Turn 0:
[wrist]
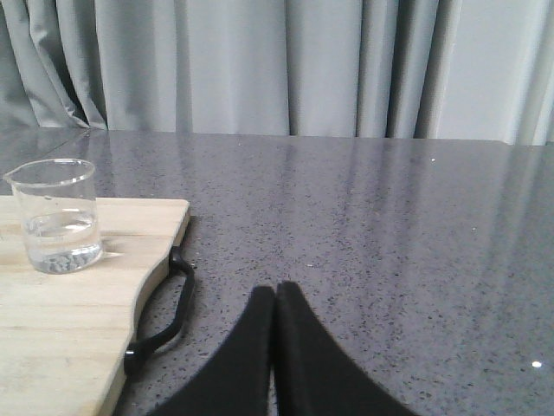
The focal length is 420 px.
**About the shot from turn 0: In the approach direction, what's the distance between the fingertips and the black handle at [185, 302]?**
11.6 cm.

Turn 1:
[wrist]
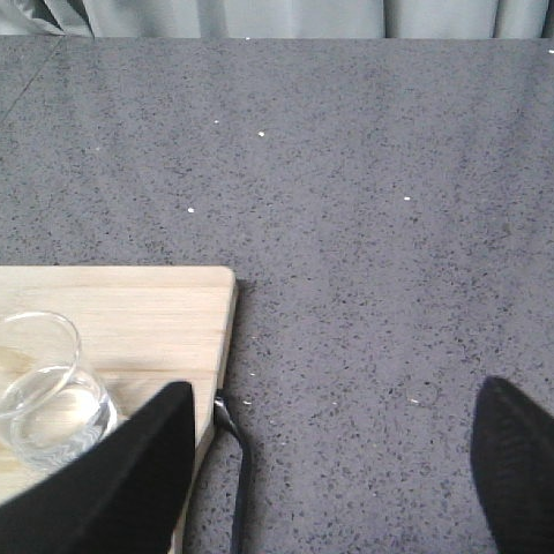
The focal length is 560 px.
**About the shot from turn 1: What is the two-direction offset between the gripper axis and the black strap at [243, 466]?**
Left by 4.4 cm, then down by 10.7 cm.

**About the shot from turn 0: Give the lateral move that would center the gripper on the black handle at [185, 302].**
Left by 5.5 cm.

